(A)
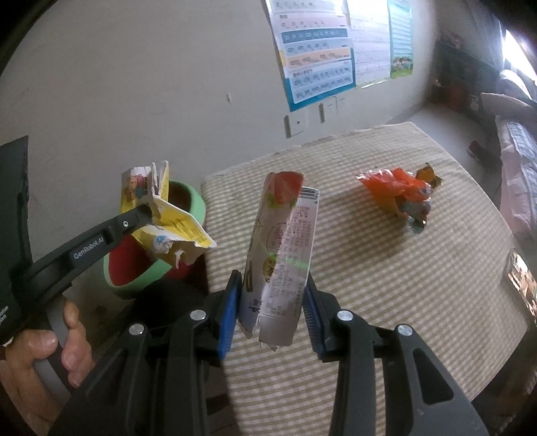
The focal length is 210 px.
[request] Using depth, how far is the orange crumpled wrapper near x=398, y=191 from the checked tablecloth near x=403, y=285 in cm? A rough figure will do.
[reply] Looks like 12cm.
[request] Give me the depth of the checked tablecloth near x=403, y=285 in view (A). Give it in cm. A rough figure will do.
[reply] Roughly 21cm from the viewpoint.
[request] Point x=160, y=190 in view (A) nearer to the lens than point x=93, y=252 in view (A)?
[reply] no
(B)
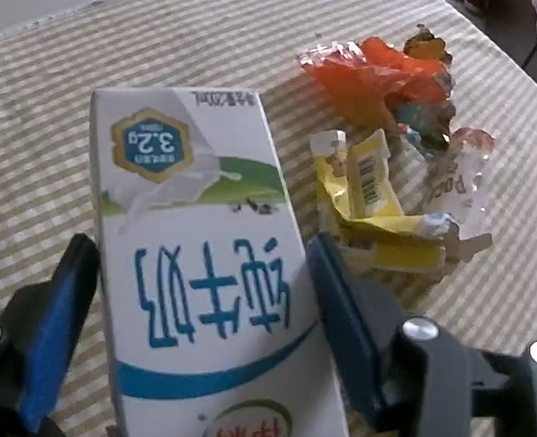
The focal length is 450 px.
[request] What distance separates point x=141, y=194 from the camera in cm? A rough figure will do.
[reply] Its depth is about 11cm.
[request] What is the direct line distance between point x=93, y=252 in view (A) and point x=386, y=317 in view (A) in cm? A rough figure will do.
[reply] About 27cm.
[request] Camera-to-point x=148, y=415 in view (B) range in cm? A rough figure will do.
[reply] 9cm from the camera.
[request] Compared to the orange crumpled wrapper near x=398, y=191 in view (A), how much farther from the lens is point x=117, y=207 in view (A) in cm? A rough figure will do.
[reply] Just about 24cm.
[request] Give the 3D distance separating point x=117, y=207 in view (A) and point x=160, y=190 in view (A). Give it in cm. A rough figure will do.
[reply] That's roughly 44cm.
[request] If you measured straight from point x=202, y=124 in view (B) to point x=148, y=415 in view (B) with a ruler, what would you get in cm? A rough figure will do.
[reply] Somewhere around 8cm.
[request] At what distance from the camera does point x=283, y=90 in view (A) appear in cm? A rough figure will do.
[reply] It's roughly 56cm from the lens.
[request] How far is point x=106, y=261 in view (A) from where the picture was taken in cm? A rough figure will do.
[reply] I'd estimate 32cm.
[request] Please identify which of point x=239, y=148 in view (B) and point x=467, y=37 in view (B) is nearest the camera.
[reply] Point x=239, y=148 in view (B) sits closer.
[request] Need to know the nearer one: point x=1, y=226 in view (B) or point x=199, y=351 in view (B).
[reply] Point x=199, y=351 in view (B) is closer.
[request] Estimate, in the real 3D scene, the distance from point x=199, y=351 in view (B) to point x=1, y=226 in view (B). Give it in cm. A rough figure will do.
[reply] About 18cm, straight-line.
